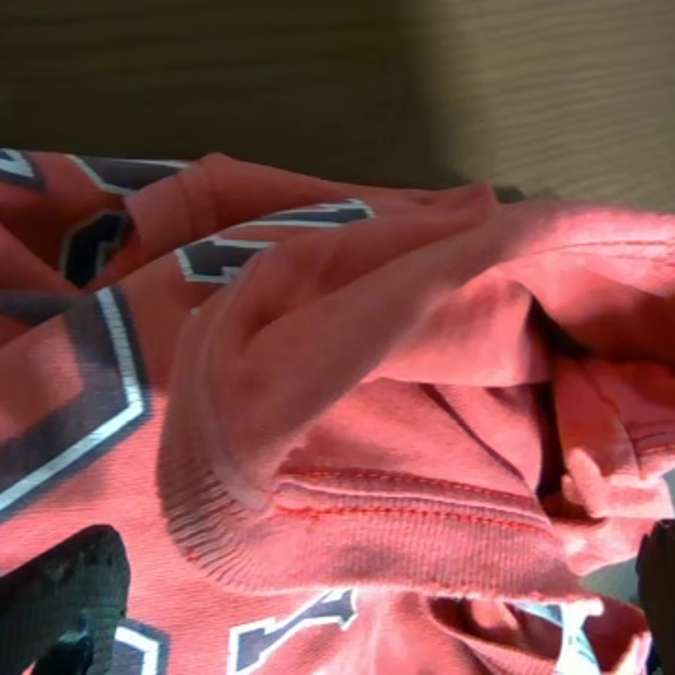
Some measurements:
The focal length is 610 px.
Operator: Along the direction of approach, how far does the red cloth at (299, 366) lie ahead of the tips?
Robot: 1.1 cm
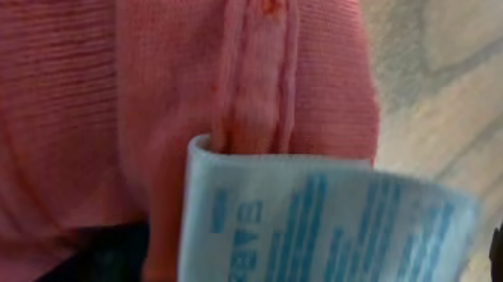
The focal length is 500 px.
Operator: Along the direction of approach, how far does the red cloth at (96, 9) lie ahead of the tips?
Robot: 2.3 cm
